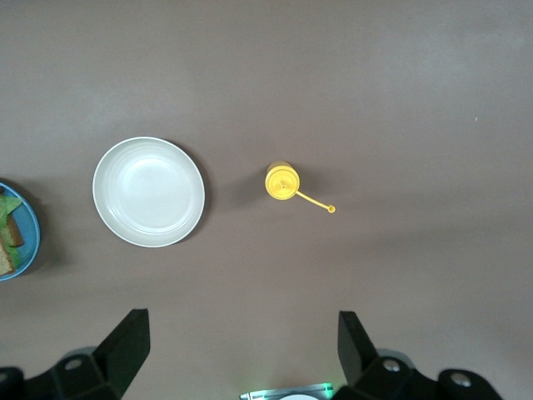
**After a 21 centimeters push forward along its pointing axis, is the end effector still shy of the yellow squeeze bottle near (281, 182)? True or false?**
True

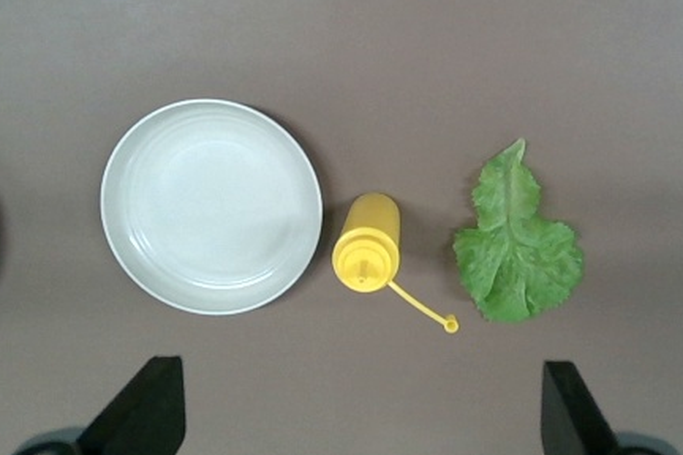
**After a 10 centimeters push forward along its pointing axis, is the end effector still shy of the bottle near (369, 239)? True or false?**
True

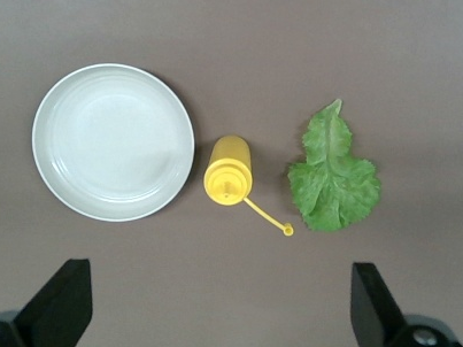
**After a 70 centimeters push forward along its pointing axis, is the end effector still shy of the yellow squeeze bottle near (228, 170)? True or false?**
False

